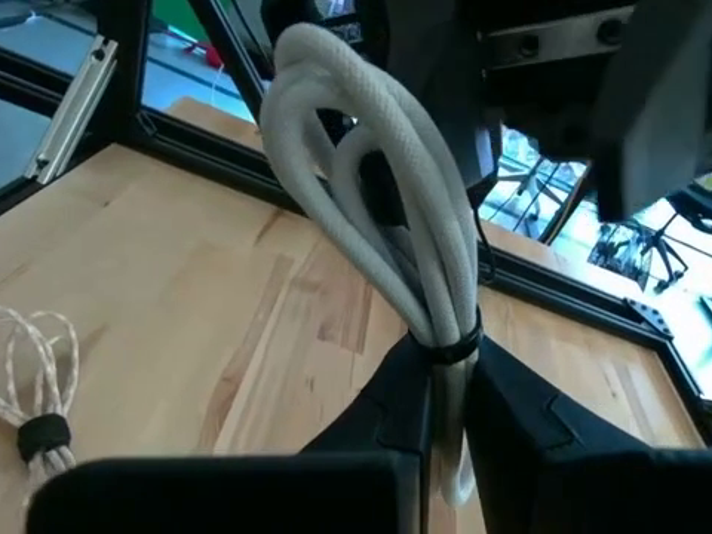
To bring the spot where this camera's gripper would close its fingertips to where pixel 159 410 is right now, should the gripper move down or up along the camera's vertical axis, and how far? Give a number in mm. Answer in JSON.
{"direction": "down", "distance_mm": 76}

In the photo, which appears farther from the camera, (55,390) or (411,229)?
(55,390)

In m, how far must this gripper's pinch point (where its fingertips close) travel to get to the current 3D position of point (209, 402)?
0.281

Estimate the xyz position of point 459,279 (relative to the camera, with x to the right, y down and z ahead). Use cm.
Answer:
(1.7, 0.2, 7.8)

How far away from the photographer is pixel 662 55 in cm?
6.3

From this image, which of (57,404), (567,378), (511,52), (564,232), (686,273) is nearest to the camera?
(511,52)

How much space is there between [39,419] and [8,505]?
4.3 cm

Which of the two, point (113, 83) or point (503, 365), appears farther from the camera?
point (113, 83)

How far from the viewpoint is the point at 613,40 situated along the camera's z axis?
0.362 ft

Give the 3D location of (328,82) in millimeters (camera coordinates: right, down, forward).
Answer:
(-4, -27, 71)

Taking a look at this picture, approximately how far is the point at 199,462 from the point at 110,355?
0.356 meters

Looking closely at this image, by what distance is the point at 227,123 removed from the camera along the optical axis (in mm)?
672

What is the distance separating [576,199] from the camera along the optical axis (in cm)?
250.8

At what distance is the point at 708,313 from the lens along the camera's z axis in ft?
9.581

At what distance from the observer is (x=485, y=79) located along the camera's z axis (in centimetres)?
12.9

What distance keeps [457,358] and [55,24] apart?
3664mm

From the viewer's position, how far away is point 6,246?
1.295 feet

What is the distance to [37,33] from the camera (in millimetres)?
2789

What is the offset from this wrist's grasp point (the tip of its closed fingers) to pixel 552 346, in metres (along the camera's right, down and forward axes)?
(0.209, 0.075, 0.436)

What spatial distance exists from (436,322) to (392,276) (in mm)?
11

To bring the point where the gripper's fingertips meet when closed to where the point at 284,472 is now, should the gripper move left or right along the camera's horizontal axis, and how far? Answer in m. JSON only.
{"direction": "left", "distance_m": 0.027}

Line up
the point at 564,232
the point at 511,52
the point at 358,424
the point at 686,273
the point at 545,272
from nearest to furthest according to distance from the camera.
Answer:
the point at 358,424 → the point at 511,52 → the point at 545,272 → the point at 564,232 → the point at 686,273

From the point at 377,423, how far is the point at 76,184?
0.501 m

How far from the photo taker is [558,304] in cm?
60.1

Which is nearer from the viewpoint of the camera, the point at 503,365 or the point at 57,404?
the point at 503,365

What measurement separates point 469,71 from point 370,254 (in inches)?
2.49

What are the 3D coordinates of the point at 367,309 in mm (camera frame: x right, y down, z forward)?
(13, 42, 484)
